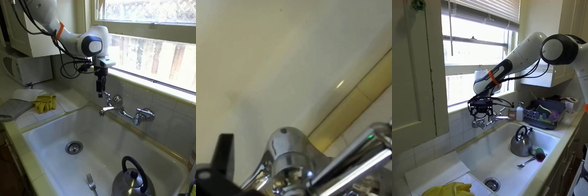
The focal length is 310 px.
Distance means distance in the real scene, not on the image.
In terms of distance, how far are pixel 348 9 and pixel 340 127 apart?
0.197 metres

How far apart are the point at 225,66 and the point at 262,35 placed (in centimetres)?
8.0

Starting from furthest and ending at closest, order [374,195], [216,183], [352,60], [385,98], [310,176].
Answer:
[352,60], [385,98], [374,195], [310,176], [216,183]

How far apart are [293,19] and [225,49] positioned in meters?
0.118

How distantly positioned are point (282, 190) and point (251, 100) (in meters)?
0.347

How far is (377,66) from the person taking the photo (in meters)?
0.367

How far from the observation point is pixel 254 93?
52.0cm

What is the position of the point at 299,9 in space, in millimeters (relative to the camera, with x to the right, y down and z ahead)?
(7, -135, 483)

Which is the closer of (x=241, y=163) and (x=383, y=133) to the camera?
(x=383, y=133)

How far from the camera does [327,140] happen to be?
0.379 meters

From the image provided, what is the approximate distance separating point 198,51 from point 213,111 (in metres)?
0.107

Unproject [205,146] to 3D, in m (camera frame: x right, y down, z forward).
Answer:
(-0.163, 0.089, 0.551)

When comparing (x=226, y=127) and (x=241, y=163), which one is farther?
(x=226, y=127)

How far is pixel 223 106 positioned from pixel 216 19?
14.7 centimetres

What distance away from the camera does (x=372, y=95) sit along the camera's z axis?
0.361 m

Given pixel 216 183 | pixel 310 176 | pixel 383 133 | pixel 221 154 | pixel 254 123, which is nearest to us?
pixel 216 183

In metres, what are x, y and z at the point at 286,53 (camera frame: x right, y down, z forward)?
(-0.013, -0.071, 0.502)

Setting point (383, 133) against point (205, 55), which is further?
point (205, 55)

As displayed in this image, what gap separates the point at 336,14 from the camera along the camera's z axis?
0.482m

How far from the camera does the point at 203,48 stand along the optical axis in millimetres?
491

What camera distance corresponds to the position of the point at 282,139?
22.9cm

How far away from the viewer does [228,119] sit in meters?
0.535

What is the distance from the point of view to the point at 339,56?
49.6 cm
